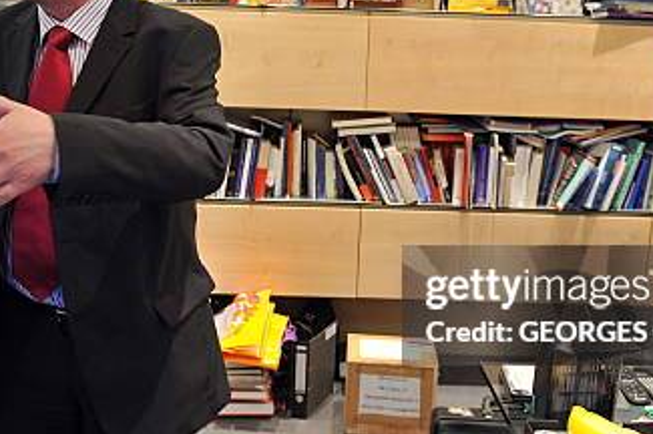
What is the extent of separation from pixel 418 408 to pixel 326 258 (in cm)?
68

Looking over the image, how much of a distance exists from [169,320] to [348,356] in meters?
1.76

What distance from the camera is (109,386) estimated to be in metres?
1.33

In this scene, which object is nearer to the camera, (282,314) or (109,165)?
(109,165)

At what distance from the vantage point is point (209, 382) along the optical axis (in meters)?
1.44

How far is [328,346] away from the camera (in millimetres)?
3232

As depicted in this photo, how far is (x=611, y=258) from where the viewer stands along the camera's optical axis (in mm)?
1413

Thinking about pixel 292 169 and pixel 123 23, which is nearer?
pixel 123 23

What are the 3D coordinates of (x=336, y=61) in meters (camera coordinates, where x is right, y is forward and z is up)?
(0.04, 3.04, 0.62)

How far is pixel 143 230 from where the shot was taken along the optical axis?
51.2 inches

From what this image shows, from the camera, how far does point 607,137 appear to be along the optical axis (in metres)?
3.22

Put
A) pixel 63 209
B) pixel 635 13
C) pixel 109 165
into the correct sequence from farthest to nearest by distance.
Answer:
pixel 635 13 → pixel 63 209 → pixel 109 165

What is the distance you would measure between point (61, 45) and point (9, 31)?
0.47 feet

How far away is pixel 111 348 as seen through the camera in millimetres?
1311

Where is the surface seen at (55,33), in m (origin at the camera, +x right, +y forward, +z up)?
(-0.48, 1.32, 0.32)

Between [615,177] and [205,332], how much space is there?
2276 mm

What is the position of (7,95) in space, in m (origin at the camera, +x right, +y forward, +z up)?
(-0.56, 1.32, 0.21)

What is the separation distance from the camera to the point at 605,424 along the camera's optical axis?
1.44m

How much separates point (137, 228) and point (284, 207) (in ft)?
6.12

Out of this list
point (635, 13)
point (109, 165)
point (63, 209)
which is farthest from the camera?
point (635, 13)

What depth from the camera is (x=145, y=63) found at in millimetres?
1275

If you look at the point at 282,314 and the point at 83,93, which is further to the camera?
the point at 282,314

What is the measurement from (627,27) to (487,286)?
215 centimetres
